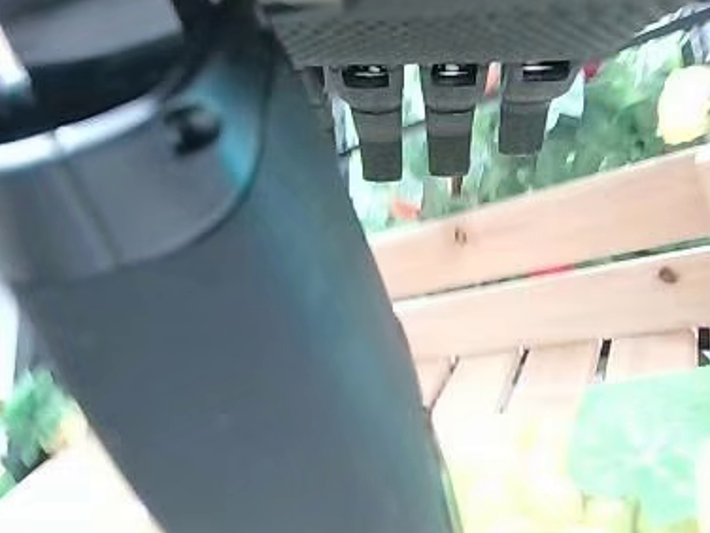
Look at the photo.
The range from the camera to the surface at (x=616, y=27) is 0.063 meters.
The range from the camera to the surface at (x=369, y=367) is 0.071 meters.
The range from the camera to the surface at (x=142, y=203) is 0.050 meters.
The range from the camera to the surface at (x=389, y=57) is 0.071 meters.
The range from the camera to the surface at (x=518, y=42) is 0.069 meters.
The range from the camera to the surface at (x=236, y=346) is 0.062 meters.
